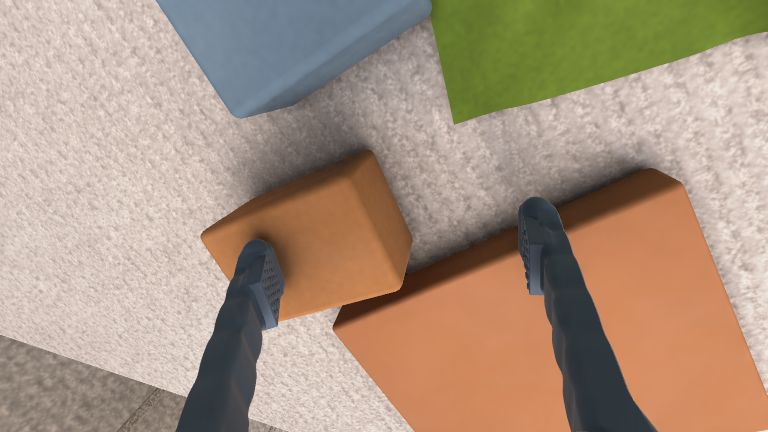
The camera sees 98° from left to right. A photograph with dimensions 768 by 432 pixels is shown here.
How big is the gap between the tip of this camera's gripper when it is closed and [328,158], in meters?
0.08

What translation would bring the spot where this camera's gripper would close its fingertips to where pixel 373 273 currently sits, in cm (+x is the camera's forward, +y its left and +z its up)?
(-0.2, 1.1, -1.5)

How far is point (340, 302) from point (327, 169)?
0.08 m

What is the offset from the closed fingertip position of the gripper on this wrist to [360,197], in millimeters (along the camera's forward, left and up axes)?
(-13, 17, 24)

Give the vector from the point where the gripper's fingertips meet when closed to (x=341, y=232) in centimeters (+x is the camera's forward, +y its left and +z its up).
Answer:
(-0.8, 2.7, 0.7)

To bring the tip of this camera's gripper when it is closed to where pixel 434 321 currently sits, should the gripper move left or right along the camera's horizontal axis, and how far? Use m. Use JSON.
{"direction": "right", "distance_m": 0.027}

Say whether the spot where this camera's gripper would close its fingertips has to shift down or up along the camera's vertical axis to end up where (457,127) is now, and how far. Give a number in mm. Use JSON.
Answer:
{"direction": "up", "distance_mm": 67}

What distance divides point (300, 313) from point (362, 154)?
0.328ft

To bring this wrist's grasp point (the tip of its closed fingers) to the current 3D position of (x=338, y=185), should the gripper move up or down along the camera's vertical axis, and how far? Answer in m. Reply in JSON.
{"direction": "up", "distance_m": 0.030}

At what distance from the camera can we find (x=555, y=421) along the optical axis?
0.23 metres

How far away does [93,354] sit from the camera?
36.1 cm

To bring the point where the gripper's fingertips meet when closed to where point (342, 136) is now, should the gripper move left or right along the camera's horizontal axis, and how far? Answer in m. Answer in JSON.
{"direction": "left", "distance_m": 0.032}

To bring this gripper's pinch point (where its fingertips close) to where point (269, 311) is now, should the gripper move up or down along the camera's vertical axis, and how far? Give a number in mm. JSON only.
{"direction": "down", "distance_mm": 27}

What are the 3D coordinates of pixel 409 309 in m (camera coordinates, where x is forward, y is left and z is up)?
(0.216, -0.016, -0.061)

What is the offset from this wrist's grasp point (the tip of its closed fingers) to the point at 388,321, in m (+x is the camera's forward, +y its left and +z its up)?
(0.048, 0.003, -0.055)

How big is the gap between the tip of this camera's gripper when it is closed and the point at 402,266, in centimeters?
1.7

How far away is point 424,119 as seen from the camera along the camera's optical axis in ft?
0.64

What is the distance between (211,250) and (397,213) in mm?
110

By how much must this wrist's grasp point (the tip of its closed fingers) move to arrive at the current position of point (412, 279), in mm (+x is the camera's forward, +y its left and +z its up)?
(52, -14, -28)

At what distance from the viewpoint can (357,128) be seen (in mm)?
205
